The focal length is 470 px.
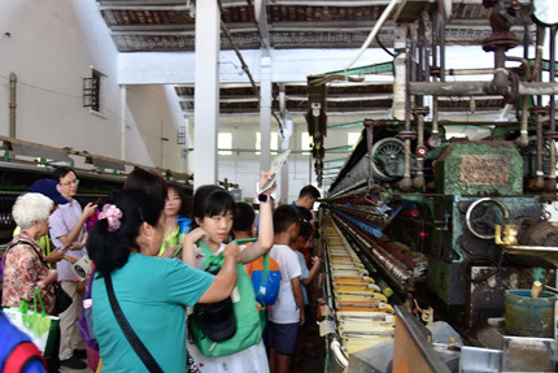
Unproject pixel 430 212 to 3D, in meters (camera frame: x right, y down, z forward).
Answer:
(1.13, 0.20, 3.59)

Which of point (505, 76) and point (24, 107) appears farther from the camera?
point (24, 107)

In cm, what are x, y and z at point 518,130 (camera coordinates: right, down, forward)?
(201, -46, 411)

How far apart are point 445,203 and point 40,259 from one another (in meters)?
2.56

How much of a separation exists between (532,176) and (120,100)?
40.3 ft

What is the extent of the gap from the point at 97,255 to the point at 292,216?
198 centimetres

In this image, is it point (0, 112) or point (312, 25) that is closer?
point (0, 112)

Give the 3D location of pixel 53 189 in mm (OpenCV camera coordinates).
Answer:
(-1848, 22, 3708)

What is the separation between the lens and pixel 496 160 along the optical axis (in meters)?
3.27

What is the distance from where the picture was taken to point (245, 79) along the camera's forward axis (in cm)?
1404

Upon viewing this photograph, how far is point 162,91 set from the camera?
17.0 meters

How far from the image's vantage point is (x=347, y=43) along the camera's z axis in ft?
43.7

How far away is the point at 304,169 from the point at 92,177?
16.6 m

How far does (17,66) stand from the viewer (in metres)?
9.18

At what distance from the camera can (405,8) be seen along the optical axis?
13.0ft

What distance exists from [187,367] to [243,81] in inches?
499

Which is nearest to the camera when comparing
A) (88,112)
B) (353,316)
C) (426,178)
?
(353,316)

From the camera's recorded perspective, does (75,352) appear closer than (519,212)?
No

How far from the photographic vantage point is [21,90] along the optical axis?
9260mm

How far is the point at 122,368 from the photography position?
64.8 inches

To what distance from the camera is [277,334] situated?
3310mm

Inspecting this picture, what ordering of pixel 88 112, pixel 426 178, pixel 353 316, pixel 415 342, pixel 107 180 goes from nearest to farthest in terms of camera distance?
pixel 415 342, pixel 353 316, pixel 426 178, pixel 107 180, pixel 88 112

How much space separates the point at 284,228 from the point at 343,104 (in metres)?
15.9
